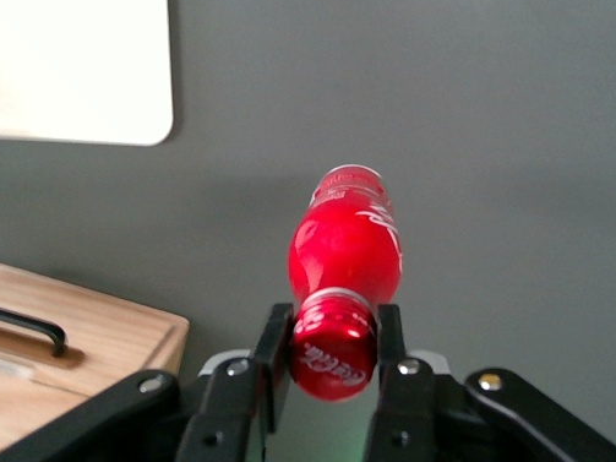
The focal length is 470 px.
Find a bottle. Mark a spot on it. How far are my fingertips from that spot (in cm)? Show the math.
Where the fingertips would meet: pixel (328, 330), depth ≈ 15.5 cm
Bottle: pixel (345, 253), depth ≈ 17.0 cm
Forward = object depth - fingertip depth = 17.0 - 15.5 = 1.5 cm
Right of the fingertips ≈ 0.5 cm
Down from the fingertips ≈ -2.3 cm
Distance = sqrt(forward^2 + right^2 + down^2) = sqrt(1.5^2 + 0.5^2 + (-2.3)^2) = 2.8 cm
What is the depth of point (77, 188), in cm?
58.1
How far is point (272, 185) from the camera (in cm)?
57.8
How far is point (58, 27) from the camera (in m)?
0.531
